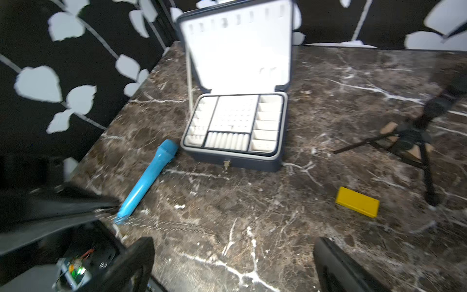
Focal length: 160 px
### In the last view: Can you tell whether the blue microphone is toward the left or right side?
Left

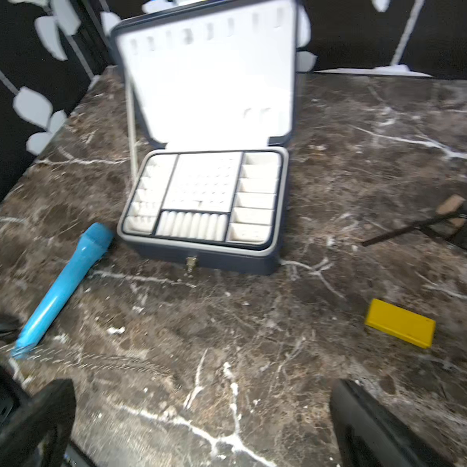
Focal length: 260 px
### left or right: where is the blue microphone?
Left

